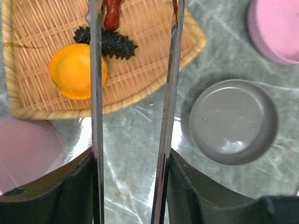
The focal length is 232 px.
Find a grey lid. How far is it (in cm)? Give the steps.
Location: (234, 121)
Edge pixels: (200, 149), (267, 95)
Span in pixels = √((267 - 200)² + (149 - 95)²) = 86 px
Real span ≈ 11.0 cm
Depth = focal length · real span / span in pixels = 232 · 11.0 / 86 = 29.7 cm
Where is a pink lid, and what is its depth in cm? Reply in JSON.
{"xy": [290, 19], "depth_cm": 30.0}
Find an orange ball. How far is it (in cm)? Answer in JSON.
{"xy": [76, 71], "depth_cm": 25.8}
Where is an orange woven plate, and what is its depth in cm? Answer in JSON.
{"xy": [36, 21], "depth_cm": 26.0}
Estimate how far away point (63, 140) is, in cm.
30.5
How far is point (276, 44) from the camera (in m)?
0.302
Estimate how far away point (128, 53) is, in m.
0.269
